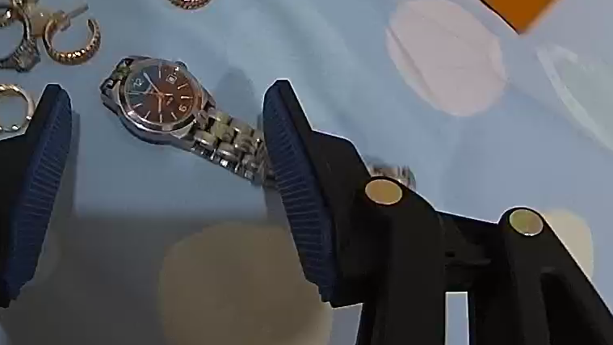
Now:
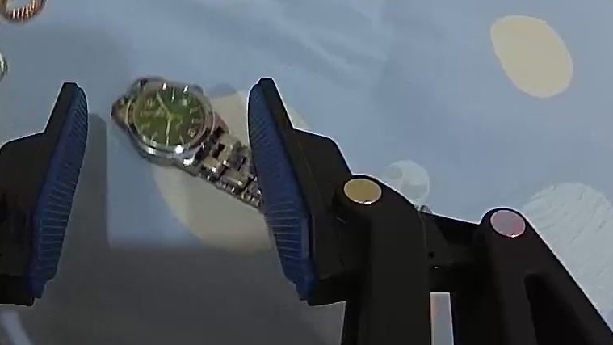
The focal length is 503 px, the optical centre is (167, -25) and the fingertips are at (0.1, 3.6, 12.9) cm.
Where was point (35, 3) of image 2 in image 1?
[86, 48]
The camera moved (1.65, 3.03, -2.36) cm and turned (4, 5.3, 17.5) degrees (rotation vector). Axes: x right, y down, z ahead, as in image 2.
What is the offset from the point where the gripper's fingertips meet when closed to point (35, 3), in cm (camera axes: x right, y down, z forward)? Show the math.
In image 1: (86, 48)
Lens distortion: small
Corrected for the turn = (86, 48) rotated by (-4, -5.3, -17.5) degrees = (69, 114)
Shift in y = 114 - 3 = 111 px
Pixels from centre = 114 - (-25) = 139 px
Depth = (focal length * move down - pixels from centre * move ahead) / shift = (503 * 3.03 - 139 * (-2.36)) / 111 = (1524.09 - (-328.04)) / 111 = 1852.13 / 111 = 16.7 cm
Right of the camera = (x - centre x) * depth / focal length = (35 - 167) * 16.7 / 503 = -4.4 cm
Down from the camera = (y - centre y) * depth / focal length = (3 - (-25)) * 16.7 / 503 = 0.9 cm
Offset = (right, down, depth) - fingertips = (-4.4, 0.9, 16.7) - (0.1, 3.6, 12.9) = (-4.5, -2.7, 3.8) cm
Between the fingers? no
